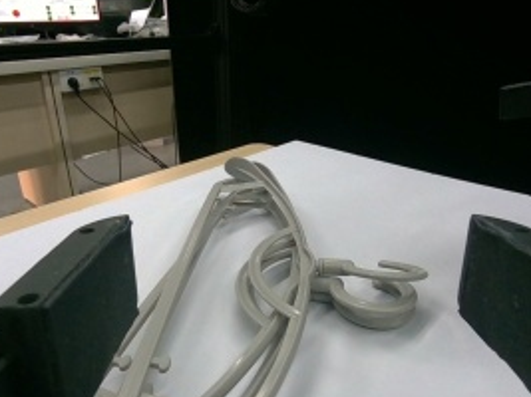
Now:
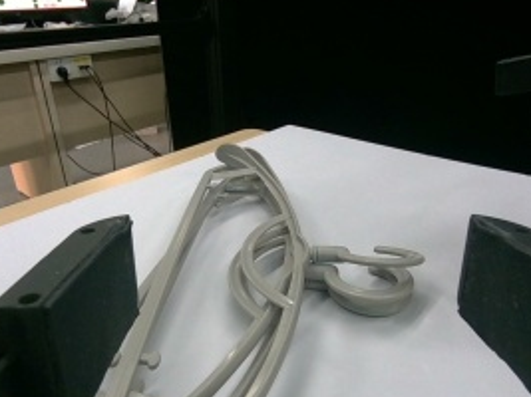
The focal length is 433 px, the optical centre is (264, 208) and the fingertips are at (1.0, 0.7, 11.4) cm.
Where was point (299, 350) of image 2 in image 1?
[304, 360]
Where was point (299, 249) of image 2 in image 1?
[305, 261]
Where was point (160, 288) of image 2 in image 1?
[170, 296]
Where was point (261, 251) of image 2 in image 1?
[268, 262]
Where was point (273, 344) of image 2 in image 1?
[279, 352]
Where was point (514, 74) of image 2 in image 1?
[517, 99]
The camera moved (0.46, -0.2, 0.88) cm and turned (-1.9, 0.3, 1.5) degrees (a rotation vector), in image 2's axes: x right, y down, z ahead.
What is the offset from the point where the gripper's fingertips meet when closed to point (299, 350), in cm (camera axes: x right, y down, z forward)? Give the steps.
Same point in image 1: (304, 360)
Lens distortion: small
Without the rotation = (304, 360) rotated by (1.9, -0.3, -1.5) degrees = (305, 343)
Disparity in y = 343 - 350 = -7 px, too small to triangulate
Depth ~ 28.5 cm
Right of the camera = (x - centre x) * depth / focal length = (299 - 264) * 28.5 / 433 = 2.3 cm
Down from the camera = (y - centre y) * depth / focal length = (350 - 208) * 28.5 / 433 = 9.3 cm
From the fingertips = (right, down, depth) - fingertips = (2.3, 9.3, 28.5) - (1.0, 0.7, 11.4) = (1.3, 8.6, 17.1) cm
Is that point where the fingertips would close? no
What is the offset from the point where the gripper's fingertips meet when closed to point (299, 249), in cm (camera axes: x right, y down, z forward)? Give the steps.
Same point in image 1: (305, 261)
Lens distortion: small
Without the rotation = (305, 261) rotated by (1.9, -0.3, -1.5) degrees = (304, 245)
Disparity in x = 304 - 299 = 5 px, too small to triangulate
Depth ~ 33.5 cm
Right of the camera = (x - centre x) * depth / focal length = (299 - 264) * 33.5 / 433 = 2.7 cm
Down from the camera = (y - centre y) * depth / focal length = (249 - 208) * 33.5 / 433 = 3.2 cm
From the fingertips = (right, down, depth) - fingertips = (2.7, 3.2, 33.5) - (1.0, 0.7, 11.4) = (1.7, 2.5, 22.1) cm
Is that point where the fingertips would close? no
